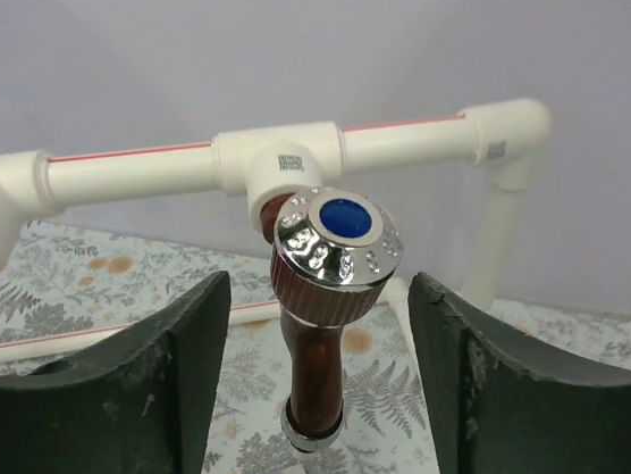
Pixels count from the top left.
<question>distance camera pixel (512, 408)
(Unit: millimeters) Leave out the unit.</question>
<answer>69</answer>
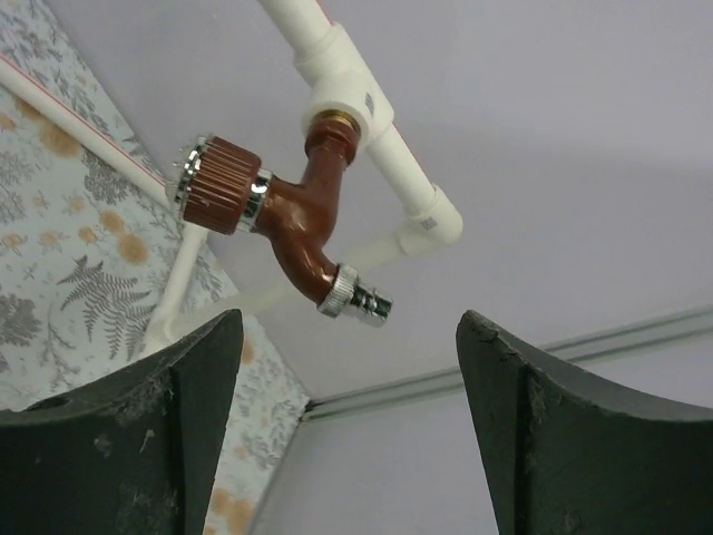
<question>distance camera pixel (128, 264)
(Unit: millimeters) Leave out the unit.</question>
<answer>528</answer>
